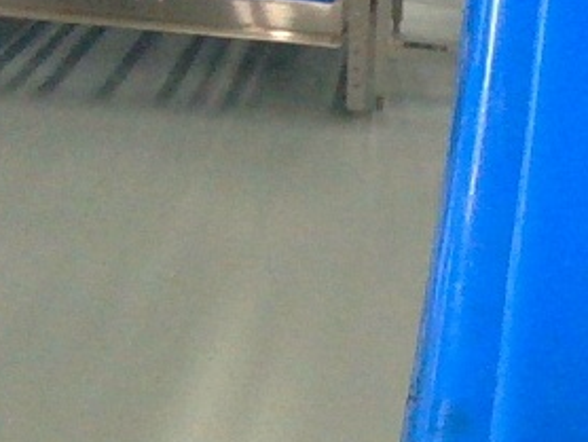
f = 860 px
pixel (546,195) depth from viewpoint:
80 mm
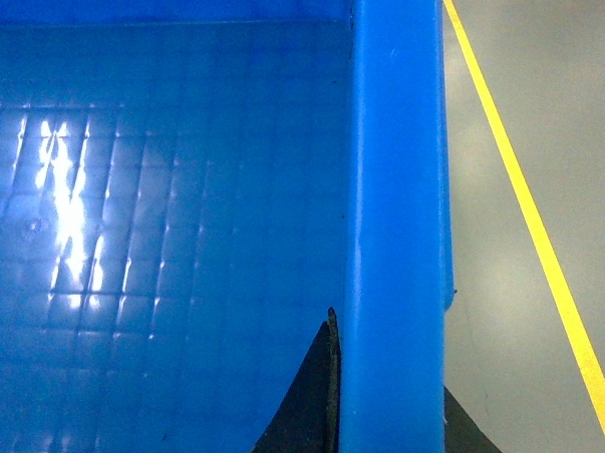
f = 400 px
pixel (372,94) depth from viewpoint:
72 mm
